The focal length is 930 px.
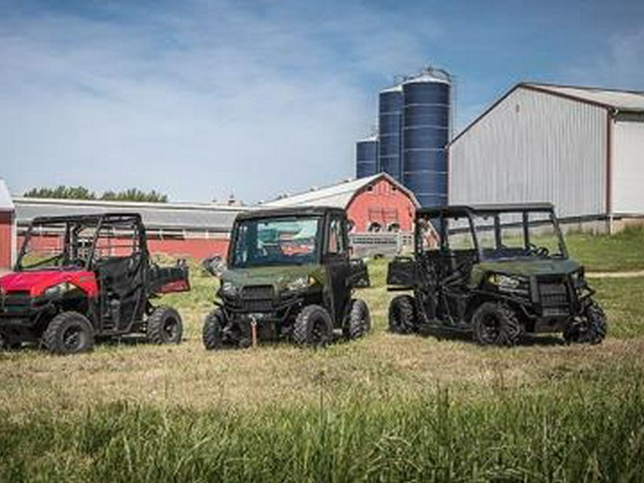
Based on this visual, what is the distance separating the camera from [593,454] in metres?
4.74

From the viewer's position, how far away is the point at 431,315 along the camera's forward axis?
14767 millimetres

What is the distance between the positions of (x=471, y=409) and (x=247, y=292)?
730 cm

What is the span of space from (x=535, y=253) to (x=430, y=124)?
49321 millimetres

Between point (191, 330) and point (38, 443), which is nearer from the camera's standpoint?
point (38, 443)

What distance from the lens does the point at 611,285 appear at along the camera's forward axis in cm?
2300

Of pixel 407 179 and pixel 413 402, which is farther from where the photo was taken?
pixel 407 179

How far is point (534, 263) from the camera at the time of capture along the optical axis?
13.5 m

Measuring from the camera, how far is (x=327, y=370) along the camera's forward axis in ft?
32.7

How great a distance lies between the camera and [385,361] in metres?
11.0

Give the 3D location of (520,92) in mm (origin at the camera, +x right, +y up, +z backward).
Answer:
(9892, 7453, -46815)

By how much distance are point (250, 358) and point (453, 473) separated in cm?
700

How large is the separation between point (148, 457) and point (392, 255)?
42.9 m

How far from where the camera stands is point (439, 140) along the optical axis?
6230 centimetres

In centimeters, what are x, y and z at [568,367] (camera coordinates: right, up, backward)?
(269, -138, -1028)

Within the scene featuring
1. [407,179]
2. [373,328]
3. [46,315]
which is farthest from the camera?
[407,179]

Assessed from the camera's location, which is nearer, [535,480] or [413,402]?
[535,480]

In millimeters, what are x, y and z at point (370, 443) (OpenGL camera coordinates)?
(261, -1084, -5002)

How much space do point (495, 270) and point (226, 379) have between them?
5.47m

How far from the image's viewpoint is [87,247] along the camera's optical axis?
13760 millimetres

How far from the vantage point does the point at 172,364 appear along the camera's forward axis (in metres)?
11.0

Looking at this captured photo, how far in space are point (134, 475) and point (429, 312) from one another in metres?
10.6

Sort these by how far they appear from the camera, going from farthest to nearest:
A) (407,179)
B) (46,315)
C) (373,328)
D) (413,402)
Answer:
(407,179) → (373,328) → (46,315) → (413,402)
